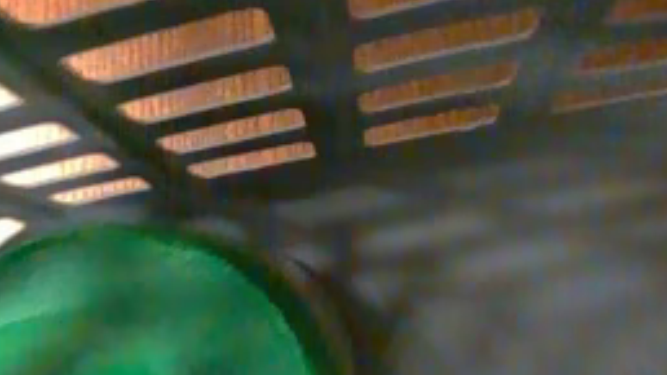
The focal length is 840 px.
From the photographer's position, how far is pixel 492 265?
0.652 feet

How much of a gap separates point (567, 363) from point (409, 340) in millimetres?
34

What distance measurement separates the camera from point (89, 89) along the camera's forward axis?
0.389 feet

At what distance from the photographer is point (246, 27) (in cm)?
10.8

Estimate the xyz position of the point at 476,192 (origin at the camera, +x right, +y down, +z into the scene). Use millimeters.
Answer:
(31, 2, 200)

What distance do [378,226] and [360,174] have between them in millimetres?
13

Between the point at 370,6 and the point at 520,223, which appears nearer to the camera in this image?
the point at 370,6

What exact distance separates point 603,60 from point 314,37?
0.189 ft

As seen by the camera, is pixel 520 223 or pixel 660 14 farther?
pixel 520 223

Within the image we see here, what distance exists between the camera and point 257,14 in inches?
4.16

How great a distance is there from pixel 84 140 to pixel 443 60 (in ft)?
0.198

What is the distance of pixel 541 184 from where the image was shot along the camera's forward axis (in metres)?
0.199

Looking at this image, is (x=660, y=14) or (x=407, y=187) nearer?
(x=660, y=14)

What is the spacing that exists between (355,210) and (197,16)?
0.340ft

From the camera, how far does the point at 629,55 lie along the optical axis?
0.150 meters

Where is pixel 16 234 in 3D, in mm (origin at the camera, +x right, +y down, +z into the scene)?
(-74, 11, 187)

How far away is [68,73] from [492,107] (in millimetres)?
86

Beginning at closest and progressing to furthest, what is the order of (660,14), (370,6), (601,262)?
(370,6), (660,14), (601,262)

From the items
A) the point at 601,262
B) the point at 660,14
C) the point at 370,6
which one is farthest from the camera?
the point at 601,262

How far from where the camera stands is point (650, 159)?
7.80 inches

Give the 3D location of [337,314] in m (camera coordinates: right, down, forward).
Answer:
(0.000, 0.029, 0.194)

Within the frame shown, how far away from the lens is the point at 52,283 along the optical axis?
0.118 m

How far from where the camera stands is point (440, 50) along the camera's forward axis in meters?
0.131
